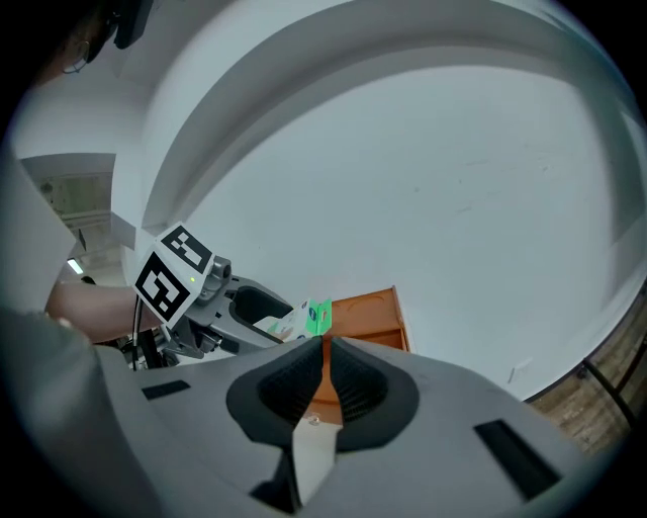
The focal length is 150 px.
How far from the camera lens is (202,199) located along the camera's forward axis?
1.962 feet

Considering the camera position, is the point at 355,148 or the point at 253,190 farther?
the point at 253,190

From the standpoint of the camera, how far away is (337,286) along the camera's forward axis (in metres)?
0.444

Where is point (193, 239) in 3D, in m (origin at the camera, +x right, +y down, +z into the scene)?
(-0.164, -0.026, 0.160)

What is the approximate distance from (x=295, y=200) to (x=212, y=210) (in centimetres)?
43.4

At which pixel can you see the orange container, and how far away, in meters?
[369,312], 0.325 meters

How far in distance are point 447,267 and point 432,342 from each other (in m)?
0.230

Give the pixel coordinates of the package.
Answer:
(309, 319)

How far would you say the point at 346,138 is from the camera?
0.360m

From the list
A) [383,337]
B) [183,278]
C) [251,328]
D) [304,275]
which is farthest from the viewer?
[304,275]

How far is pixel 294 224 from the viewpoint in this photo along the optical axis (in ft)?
1.497

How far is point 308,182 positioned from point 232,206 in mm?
339

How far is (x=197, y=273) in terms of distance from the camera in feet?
0.434

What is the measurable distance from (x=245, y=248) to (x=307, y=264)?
0.267 metres

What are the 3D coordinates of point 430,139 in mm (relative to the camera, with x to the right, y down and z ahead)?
(280, -316, 290)

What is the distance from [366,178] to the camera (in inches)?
14.43

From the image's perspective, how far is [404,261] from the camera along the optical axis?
0.371 m

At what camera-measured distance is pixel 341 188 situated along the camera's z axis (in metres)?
0.393

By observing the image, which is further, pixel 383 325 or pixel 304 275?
pixel 304 275
